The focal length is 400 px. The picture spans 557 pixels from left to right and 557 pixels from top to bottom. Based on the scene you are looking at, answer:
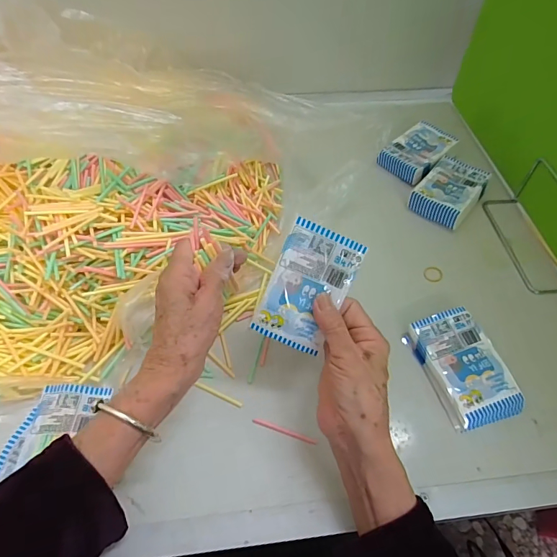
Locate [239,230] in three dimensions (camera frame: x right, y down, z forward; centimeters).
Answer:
(-4.5, -5.5, 46.2)

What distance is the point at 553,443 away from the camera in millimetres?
370

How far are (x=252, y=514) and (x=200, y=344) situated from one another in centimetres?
15.5

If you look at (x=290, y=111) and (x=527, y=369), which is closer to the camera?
(x=527, y=369)

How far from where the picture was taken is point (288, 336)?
0.345 metres

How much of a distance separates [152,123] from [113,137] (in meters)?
0.040

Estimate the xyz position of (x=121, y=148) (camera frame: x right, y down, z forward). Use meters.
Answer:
(-0.152, -0.126, 0.392)

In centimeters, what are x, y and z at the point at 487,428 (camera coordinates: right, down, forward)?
(19.2, 13.8, 37.1)

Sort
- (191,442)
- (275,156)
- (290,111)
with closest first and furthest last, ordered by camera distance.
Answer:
(191,442), (290,111), (275,156)

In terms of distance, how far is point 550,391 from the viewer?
0.404 metres

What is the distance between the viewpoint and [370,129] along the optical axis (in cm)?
44.1

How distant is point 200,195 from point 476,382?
1.157 ft

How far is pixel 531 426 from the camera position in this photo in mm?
379

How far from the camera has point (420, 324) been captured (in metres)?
0.420

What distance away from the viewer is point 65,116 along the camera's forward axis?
37.5 cm

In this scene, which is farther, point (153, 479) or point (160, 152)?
point (160, 152)

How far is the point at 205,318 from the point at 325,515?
18.7 cm

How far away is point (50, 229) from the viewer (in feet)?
1.338

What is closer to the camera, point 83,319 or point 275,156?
point 83,319

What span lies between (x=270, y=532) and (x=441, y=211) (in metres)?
0.403

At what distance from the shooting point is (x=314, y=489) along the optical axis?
339 mm

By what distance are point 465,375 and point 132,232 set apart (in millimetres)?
364

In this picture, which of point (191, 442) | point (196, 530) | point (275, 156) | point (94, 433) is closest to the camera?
point (94, 433)
